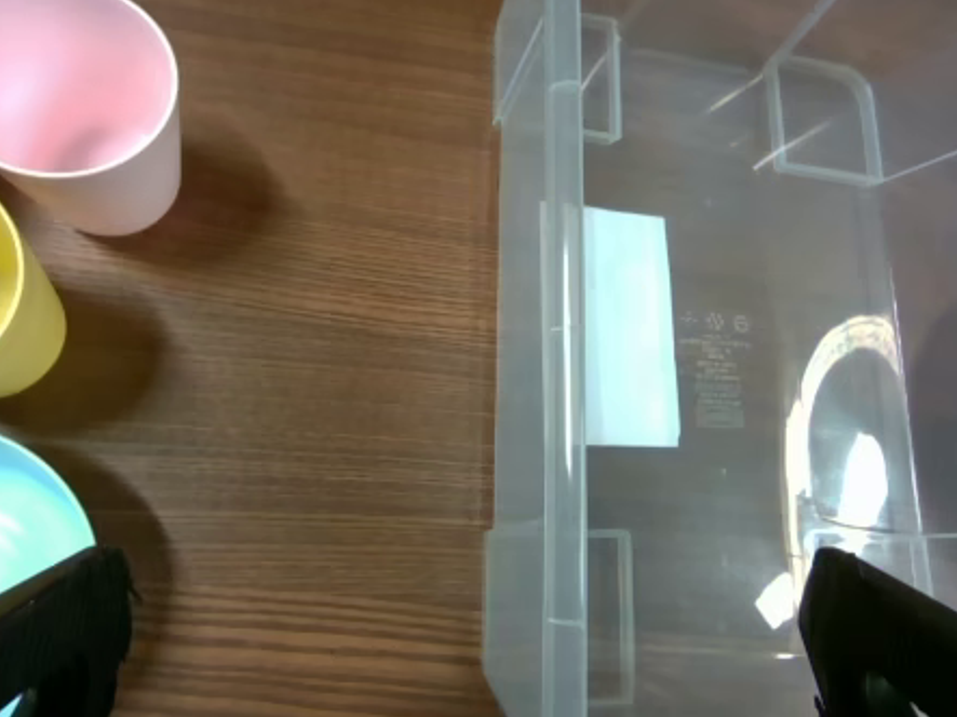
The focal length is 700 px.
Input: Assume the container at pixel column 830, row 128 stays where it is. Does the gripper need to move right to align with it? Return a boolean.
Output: true
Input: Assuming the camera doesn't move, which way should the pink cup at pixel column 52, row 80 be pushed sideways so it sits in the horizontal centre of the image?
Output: right
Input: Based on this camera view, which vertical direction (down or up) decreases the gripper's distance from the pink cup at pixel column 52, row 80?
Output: up
